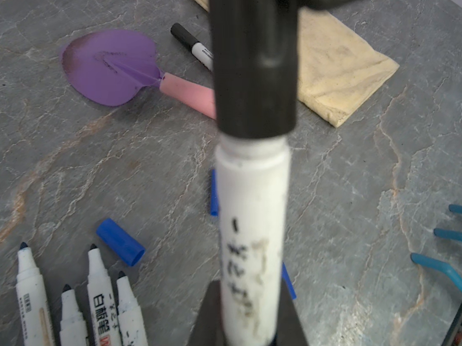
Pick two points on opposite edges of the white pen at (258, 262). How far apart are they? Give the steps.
Real size ≈ 1.2 cm
Edge pixels: (220, 262), (281, 262)
Size in pixels = 281 - 220 = 61 px
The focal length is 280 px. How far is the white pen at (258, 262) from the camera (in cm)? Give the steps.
Distance = focal length · real size / size in pixels = 280 · 1.2 / 61 = 5.5 cm
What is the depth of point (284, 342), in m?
0.06
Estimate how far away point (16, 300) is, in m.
0.18
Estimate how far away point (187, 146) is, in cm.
24.6
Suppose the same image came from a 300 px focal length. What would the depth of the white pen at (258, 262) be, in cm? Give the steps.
Distance = focal length · real size / size in pixels = 300 · 1.2 / 61 = 5.9 cm
